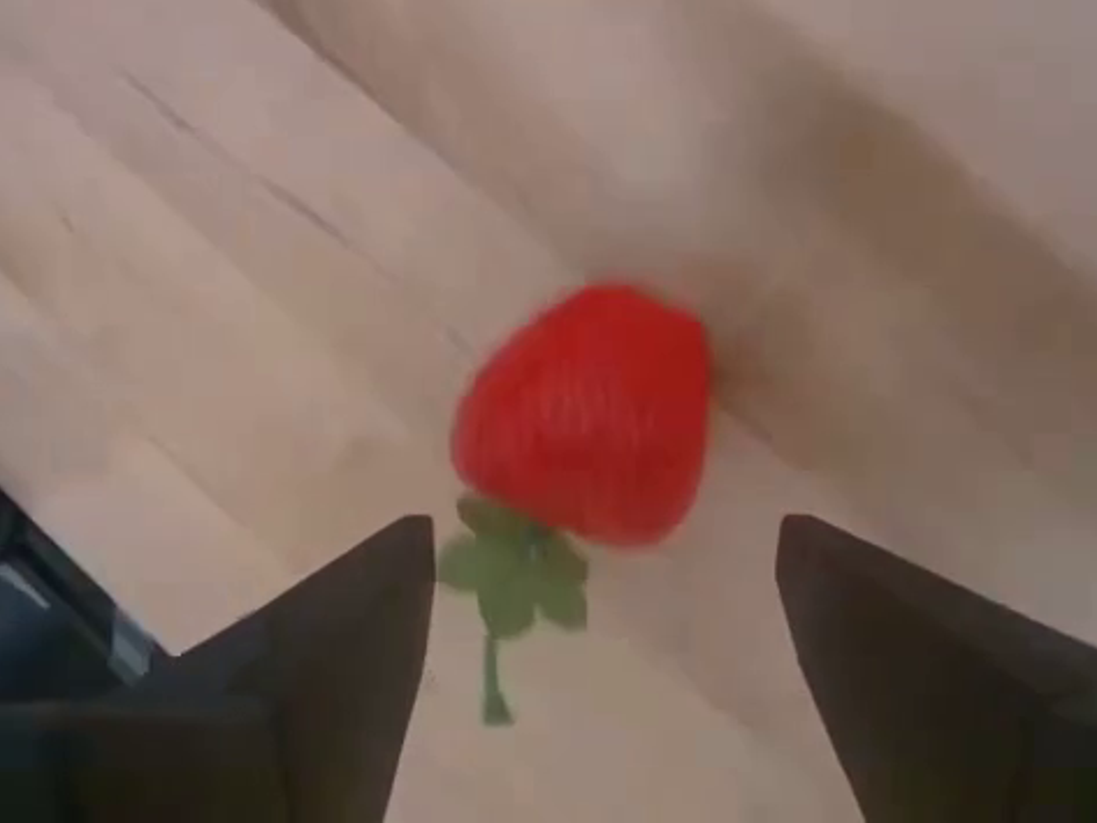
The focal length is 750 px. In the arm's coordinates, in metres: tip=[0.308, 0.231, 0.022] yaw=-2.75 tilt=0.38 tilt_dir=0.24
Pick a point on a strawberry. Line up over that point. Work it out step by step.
Strawberry: pixel (583, 416)
Going straight down, the gripper lands at: (625, 528)
Error right in the image ≈ -0.007 m
Error up in the image ≈ 0.017 m
Image right, in the arm's axes = (cos(yaw), sin(yaw)) = (cos(-2.75), sin(-2.75)) = (-0.924, -0.382)
Image up, in the arm's axes = (-sin(yaw), cos(yaw)) = (0.382, -0.924)
Move = error right × image right + error up × image up = -0.007 × (-0.924, -0.382) + 0.017 × (0.382, -0.924) = (0.013, -0.013) m
Goal = tip + move = (0.308, 0.231) + (0.013, -0.013) = (0.321, 0.218) m
Distance to move = √(0.013² + (-0.013)²) = 0.018 m
Already lined up (within 0.02 m)? 0.018 < 0.02, so yes
